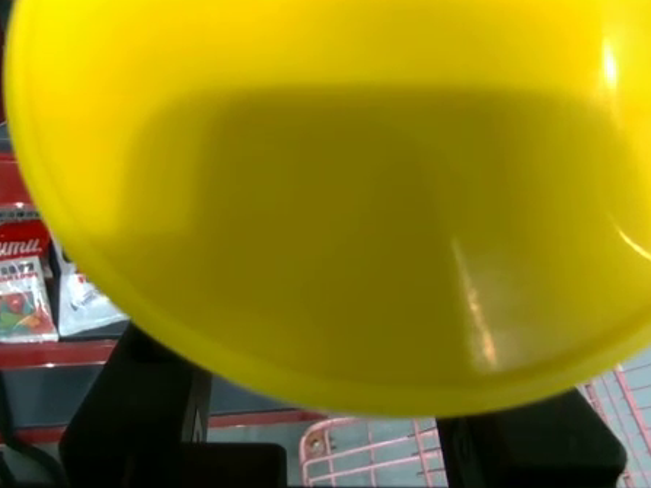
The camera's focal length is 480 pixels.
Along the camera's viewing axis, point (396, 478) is 115.0 centimeters out.
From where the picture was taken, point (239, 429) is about 107.2 centimeters away.
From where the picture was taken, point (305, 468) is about 102.3 centimeters away.
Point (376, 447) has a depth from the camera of 113.4 centimeters.
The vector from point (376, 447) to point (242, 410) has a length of 33.8 centimeters.
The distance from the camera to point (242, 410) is 102.5 centimeters.
